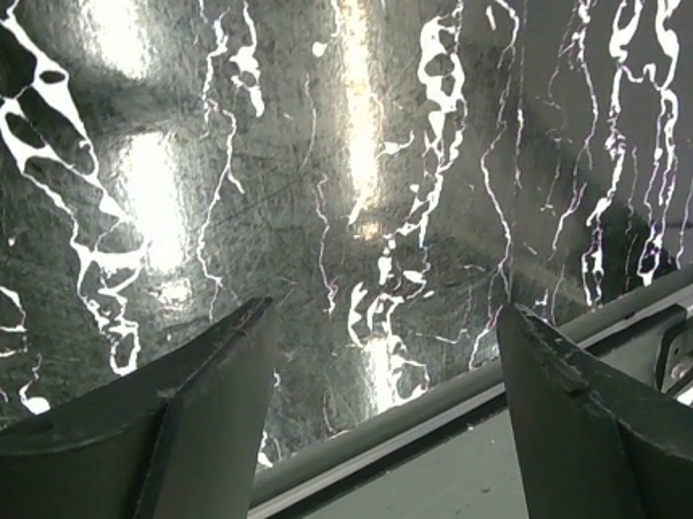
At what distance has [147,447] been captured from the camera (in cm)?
7.4

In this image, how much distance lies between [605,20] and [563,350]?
11.01 inches

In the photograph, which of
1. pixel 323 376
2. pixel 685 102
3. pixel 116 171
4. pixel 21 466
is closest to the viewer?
pixel 21 466

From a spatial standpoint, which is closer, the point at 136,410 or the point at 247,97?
the point at 136,410

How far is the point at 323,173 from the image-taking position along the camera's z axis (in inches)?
10.69

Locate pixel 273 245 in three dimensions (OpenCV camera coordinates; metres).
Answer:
(-0.031, -0.006, 0.273)

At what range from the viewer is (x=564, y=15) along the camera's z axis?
1.005ft

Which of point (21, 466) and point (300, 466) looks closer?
point (21, 466)

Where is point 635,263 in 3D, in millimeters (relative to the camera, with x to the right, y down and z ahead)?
(202, 3, 424)

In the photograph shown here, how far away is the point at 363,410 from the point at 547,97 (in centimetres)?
19.2

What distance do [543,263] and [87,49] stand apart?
0.888 feet

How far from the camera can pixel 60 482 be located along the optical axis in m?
0.055

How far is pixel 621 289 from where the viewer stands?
1.393 feet

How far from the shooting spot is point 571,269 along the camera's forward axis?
1.271ft

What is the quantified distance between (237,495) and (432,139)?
0.213 meters

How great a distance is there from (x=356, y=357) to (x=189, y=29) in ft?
0.573

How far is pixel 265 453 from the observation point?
31.3 cm

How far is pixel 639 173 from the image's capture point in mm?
388

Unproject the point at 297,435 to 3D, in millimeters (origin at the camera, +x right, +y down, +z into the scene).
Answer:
(-24, 88, 321)

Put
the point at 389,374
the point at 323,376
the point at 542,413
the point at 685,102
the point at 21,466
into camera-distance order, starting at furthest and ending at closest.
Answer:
the point at 685,102, the point at 389,374, the point at 323,376, the point at 542,413, the point at 21,466

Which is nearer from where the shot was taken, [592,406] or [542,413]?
[592,406]

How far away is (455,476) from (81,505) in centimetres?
37.0

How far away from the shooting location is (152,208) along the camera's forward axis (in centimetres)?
24.0
